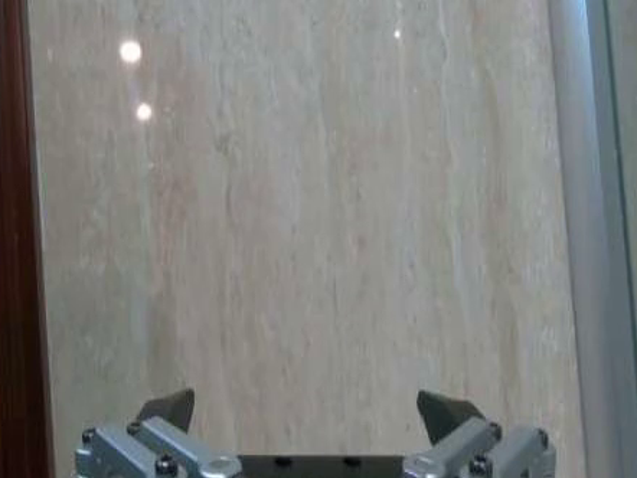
Estimate depth: the point at x=368, y=75. Answer: Roughly 417 millimetres.
Estimate depth: the point at x=323, y=160. Answer: Roughly 401 millimetres.
Estimate depth: the point at x=460, y=180. Answer: Roughly 440 millimetres.
Estimate depth: the point at x=402, y=39. Answer: Roughly 429 millimetres.
Estimate depth: the point at x=601, y=428. Answer: Roughly 465 millimetres.
Estimate depth: the point at x=539, y=30. Answer: Roughly 474 millimetres.
What is the distance between the camera and the point at x=226, y=390? Answer: Roughly 368 millimetres.
How far would I have to move to get from the point at x=368, y=75 to the point at x=226, y=390 in a straight line? Answer: Roughly 240 millimetres.
